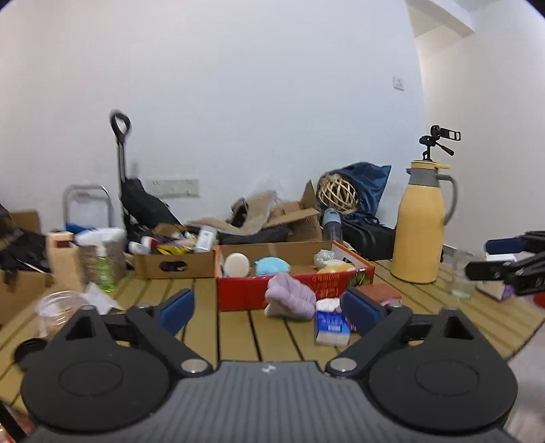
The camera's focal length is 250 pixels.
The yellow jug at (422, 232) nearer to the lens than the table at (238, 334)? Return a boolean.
False
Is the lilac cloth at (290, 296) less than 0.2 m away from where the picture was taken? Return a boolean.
False
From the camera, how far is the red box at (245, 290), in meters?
0.459 m.
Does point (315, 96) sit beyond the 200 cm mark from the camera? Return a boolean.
False
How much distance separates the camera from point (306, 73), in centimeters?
115.1 cm.
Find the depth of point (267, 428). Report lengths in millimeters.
39 mm.
